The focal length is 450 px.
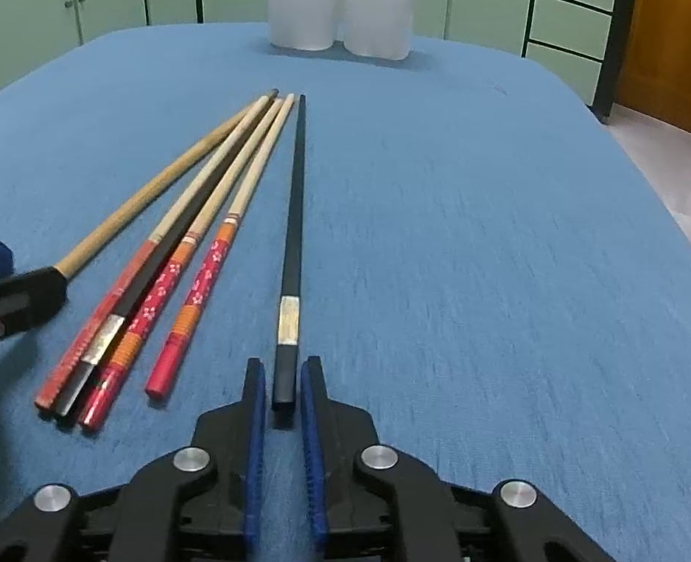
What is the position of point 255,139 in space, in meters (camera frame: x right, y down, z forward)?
(-0.047, -0.075, 0.230)

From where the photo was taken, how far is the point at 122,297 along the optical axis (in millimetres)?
138

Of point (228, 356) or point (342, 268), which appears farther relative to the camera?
point (342, 268)

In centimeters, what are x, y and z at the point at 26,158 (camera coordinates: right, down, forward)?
(-19.5, -7.5, 22.0)

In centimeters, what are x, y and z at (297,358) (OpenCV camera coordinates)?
(-1.4, 2.3, 13.2)

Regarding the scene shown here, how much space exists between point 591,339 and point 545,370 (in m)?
0.029

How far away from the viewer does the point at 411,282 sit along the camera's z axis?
6.53 inches

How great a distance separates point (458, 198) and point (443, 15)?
1924mm

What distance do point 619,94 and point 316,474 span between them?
9.185 feet

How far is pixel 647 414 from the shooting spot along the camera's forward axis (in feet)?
0.415

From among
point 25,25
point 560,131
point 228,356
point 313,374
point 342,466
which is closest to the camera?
point 342,466

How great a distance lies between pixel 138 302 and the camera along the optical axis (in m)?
0.139

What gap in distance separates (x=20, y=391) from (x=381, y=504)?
114mm

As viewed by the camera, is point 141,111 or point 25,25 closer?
point 141,111

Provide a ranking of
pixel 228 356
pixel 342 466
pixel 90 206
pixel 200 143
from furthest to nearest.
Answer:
pixel 200 143 → pixel 90 206 → pixel 228 356 → pixel 342 466

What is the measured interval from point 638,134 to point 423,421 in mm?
2328

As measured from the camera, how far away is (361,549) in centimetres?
7.0

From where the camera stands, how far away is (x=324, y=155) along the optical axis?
0.233 metres

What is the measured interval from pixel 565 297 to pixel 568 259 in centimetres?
2.6

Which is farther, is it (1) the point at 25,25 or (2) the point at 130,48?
(1) the point at 25,25

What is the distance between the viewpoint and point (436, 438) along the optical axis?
0.394 ft

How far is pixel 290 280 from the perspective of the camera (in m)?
0.155

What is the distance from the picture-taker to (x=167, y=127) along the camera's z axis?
0.826ft
